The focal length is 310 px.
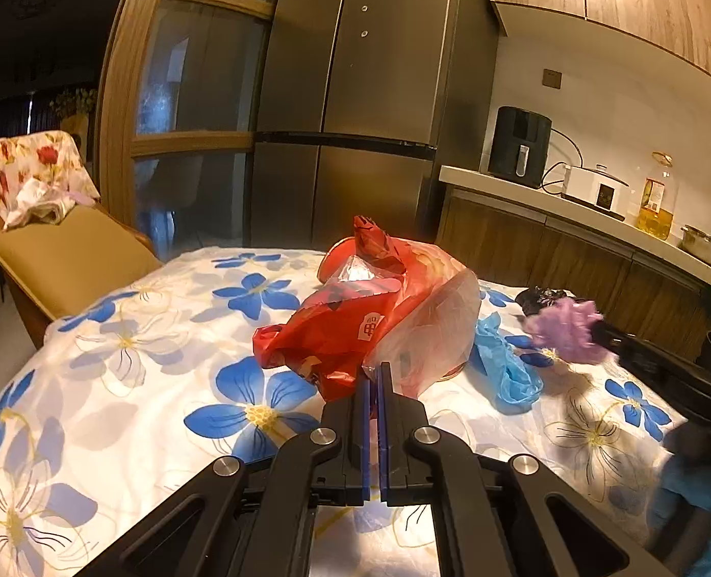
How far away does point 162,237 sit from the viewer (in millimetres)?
994

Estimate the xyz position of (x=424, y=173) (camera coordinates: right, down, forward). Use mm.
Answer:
(182, -314, 799)

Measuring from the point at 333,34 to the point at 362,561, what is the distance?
3.768 ft

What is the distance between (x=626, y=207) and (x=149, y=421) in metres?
1.34

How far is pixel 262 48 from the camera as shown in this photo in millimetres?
948

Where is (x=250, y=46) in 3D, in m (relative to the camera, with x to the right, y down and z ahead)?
(-0.437, -0.974, 0.940)

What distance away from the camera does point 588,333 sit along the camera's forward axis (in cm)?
20.0

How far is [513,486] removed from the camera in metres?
0.05

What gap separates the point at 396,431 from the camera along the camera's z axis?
8.0cm

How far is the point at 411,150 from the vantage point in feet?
2.58

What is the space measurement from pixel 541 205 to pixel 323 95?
735 millimetres

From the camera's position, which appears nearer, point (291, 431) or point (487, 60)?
point (291, 431)

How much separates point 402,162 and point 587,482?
0.82 meters

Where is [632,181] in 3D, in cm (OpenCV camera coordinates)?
(117.3, -47.6, 89.8)

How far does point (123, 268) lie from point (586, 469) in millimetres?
827

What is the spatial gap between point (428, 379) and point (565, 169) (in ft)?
4.07

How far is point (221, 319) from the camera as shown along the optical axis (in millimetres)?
268

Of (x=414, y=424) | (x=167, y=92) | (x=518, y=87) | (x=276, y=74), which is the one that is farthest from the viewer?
(x=518, y=87)

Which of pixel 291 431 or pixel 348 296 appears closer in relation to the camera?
pixel 348 296

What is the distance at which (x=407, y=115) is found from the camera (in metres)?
0.75

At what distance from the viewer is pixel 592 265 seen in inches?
27.80

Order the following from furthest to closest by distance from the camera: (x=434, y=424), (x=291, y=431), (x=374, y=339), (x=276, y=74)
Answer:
(x=276, y=74) → (x=434, y=424) → (x=291, y=431) → (x=374, y=339)

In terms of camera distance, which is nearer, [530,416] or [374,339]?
[374,339]
